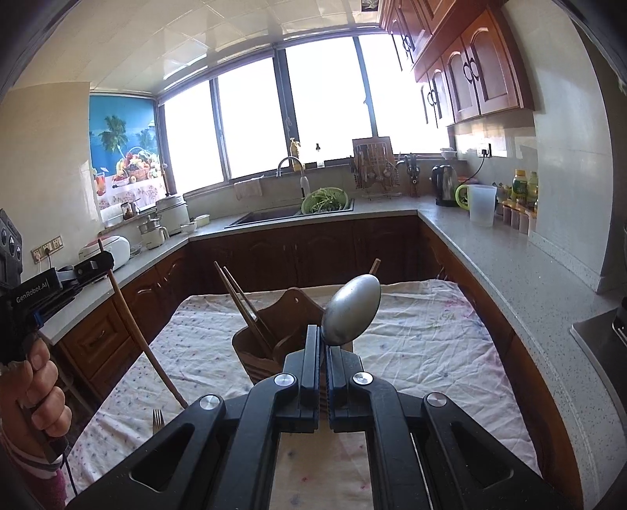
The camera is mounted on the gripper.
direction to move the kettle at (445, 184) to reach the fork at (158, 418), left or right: left
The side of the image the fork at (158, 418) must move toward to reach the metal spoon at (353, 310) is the right.
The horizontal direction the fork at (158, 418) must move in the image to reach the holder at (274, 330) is right.
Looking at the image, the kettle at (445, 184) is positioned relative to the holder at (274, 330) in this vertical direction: up.
